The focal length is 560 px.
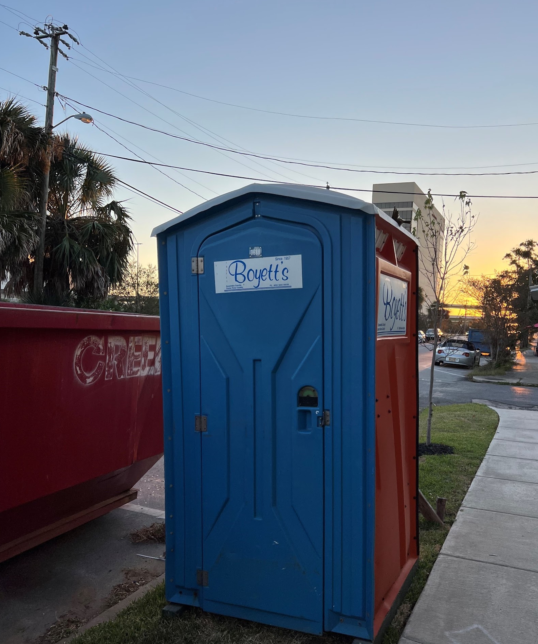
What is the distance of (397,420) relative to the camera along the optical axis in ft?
11.0

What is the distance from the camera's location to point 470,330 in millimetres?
26070

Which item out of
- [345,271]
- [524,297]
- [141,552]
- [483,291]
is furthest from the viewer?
[524,297]

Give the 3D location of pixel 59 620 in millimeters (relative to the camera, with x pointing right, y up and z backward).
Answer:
(-1280, -1826, -3440)

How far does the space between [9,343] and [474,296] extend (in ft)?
69.1

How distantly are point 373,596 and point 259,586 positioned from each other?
611mm

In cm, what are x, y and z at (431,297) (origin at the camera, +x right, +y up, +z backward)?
(434, 65, -1497)

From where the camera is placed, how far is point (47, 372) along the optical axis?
12.3 ft

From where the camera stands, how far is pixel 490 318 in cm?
2177

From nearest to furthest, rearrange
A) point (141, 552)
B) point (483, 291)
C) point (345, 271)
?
point (345, 271), point (141, 552), point (483, 291)

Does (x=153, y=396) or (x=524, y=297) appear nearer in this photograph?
(x=153, y=396)

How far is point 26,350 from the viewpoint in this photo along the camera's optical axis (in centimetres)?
358

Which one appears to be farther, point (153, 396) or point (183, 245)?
point (153, 396)

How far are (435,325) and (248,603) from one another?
219 inches

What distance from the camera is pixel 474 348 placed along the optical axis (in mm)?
25748

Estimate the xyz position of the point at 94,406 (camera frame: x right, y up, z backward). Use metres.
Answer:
(-1.30, -0.63, -4.20)

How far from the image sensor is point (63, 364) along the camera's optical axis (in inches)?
153

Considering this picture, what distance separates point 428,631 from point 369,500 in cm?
95

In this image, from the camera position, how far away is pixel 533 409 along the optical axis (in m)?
12.3

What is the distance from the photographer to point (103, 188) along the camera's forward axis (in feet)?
53.5

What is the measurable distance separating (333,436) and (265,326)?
0.67m

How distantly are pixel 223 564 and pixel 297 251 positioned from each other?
5.79ft
